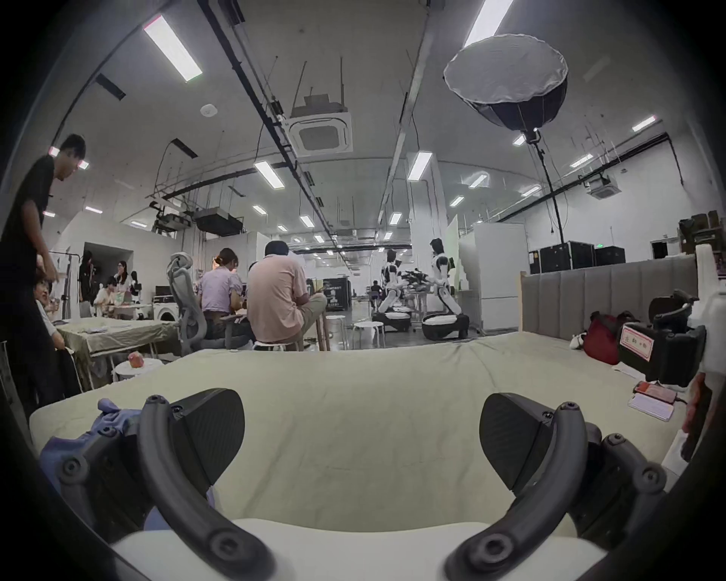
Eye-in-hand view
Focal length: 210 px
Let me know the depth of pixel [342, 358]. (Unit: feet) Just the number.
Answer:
3.0
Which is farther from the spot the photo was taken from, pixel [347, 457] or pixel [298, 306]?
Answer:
pixel [298, 306]
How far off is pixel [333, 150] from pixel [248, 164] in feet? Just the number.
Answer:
11.1
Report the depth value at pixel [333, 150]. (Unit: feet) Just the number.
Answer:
10.2
